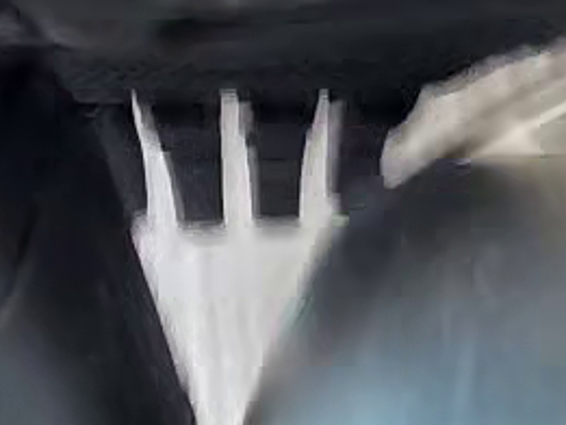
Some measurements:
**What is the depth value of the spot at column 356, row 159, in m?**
approximately 0.139m

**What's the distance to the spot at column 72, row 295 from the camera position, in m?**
approximately 0.062m

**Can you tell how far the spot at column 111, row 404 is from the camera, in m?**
approximately 0.068m

